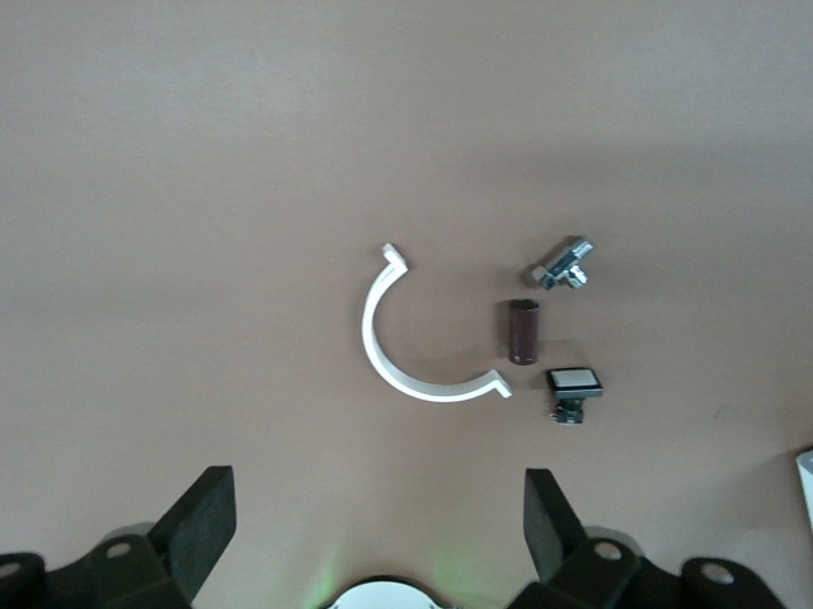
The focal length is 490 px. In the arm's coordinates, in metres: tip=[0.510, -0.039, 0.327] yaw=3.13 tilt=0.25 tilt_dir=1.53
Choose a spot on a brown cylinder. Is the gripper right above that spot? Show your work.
Brown cylinder: at (524, 310)
Where the gripper would land: (401, 264)
Offset right in the picture ~ 0.117 m
Offset up in the picture ~ -0.047 m
Picture right, in the arm's axes = (cos(yaw), sin(yaw)) = (cos(3.13), sin(3.13)) = (-1.000, 0.012)
Picture up, in the arm's axes = (-sin(yaw), cos(yaw)) = (-0.012, -1.000)
Move = offset right * picture right + offset up * picture up = 0.117 * (-1.000, 0.012) + (-0.047) * (-0.012, -1.000) = (-0.116, 0.048) m
Target = tip + move = (0.510, -0.039) + (-0.116, 0.048) = (0.394, 0.009) m
Length of the move = sqrt((-0.116)**2 + 0.048**2) = 0.126 m
Lined up (within 0.02 m)? 0.126 >= 0.02, so no
